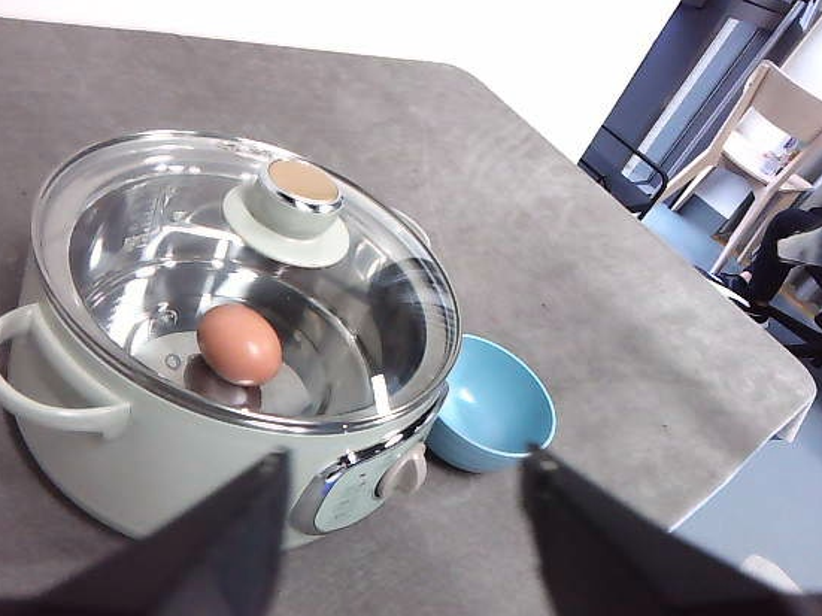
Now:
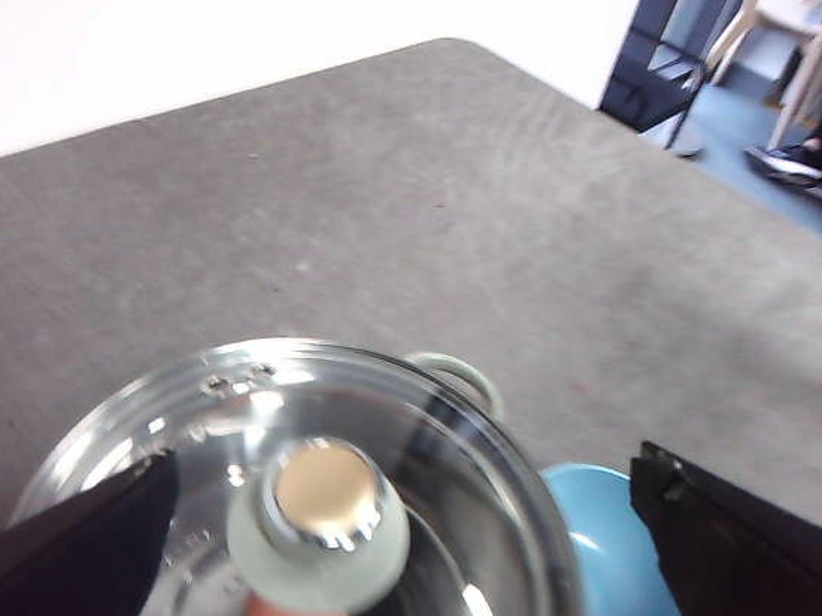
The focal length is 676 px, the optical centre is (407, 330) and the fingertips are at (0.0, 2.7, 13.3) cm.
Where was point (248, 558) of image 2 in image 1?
[236, 220]
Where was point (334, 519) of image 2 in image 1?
[303, 197]
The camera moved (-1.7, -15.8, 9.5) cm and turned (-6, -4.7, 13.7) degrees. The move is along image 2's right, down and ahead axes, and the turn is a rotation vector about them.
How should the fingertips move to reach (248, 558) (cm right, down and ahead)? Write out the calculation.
Match in image 1: (236, 220)
Lens distortion: small
Without the rotation = (236, 220) rotated by (6, 4.7, -13.7) degrees = (261, 187)
Disparity in y = 187 - 558 = -371 px
Pixels from centre = 187 - 330 = -143 px
Depth = (focal length · move down - pixels from centre · move ahead) / disparity = (676 · (-15.8) - (-143) · 9.5) / (-371) = (-10680.8 - (-1358.5)) / (-371) = -9322.3 / (-371) = 25.1 cm
Right of the camera = (x - centre x) · depth / focal length = (248 - 407) · 25.1 / 676 = -5.9 cm
Down from the camera = (y - centre y) · depth / focal length = (558 - 330) · 25.1 / 676 = 8.5 cm
From the fingertips = (right, down, depth) - fingertips = (-5.9, 8.5, 25.1) - (0.0, 2.7, 13.3) = (-5.9, 5.8, 11.8) cm
Would the fingertips close on that exact spot? no
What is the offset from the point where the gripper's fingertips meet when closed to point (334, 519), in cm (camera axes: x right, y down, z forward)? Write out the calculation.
Match in image 1: (303, 197)
Lens distortion: small
Without the rotation = (303, 197) rotated by (6, 4.7, -13.7) degrees = (320, 147)
Disparity in y = 147 - 519 = -372 px
Pixels from centre = 147 - 330 = -183 px
Depth = (focal length · move down - pixels from centre · move ahead) / disparity = (676 · (-15.8) - (-183) · 9.5) / (-372) = (-10680.8 - (-1738.5)) / (-372) = -8942.3 / (-372) = 24.0 cm
Right of the camera = (x - centre x) · depth / focal length = (334 - 407) · 24.0 / 676 = -2.6 cm
Down from the camera = (y - centre y) · depth / focal length = (519 - 330) · 24.0 / 676 = 6.7 cm
From the fingertips = (right, down, depth) - fingertips = (-2.6, 6.7, 24.0) - (0.0, 2.7, 13.3) = (-2.6, 4.0, 10.7) cm
Would the fingertips close on that exact spot? no
